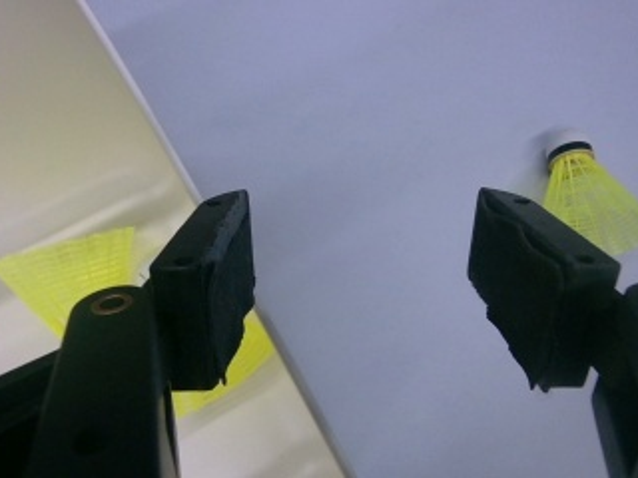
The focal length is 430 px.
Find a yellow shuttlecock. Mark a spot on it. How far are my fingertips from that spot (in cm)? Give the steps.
Where the fingertips would meet: pixel (352, 220), depth ≈ 10.8 cm
Yellow shuttlecock: pixel (589, 202), depth ≈ 25.2 cm
Ahead = object depth - fingertip depth = 25.2 - 10.8 = 14.4 cm
Right of the fingertips ≈ 14.5 cm
Down from the fingertips ≈ -1.7 cm
Total distance = √(ahead² + right² + down²) = √(14.4² + 14.5² + (-1.7)²) = 20.5 cm
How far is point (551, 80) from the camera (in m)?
0.306
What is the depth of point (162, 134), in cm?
27.0
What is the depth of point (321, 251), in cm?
26.5
